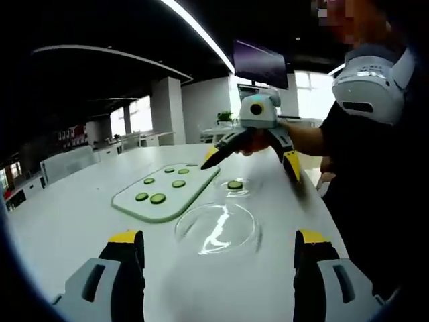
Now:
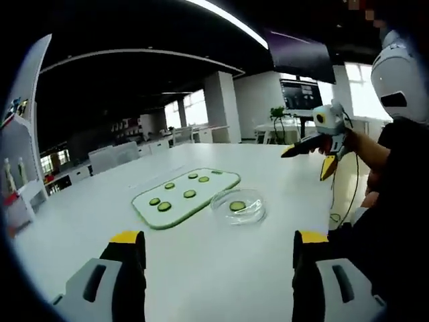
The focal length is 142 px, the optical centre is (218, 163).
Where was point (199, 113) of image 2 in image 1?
[144, 119]
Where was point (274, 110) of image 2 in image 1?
[221, 115]
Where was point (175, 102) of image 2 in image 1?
[121, 109]
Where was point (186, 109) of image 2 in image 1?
[131, 116]
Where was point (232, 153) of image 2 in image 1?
[195, 151]
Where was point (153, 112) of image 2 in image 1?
[99, 119]
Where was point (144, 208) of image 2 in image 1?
[132, 205]
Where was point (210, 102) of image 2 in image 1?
[156, 108]
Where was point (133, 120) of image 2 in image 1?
[79, 128]
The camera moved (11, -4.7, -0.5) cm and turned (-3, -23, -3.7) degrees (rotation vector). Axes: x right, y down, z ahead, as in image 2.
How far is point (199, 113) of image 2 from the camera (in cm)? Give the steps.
In image 1: (144, 119)
Lens distortion: too large to triangulate
Estimated depth: about 550.6 cm
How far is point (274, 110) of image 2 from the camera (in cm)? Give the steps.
In image 1: (221, 115)
Lens distortion: too large to triangulate
Estimated depth: about 261.9 cm
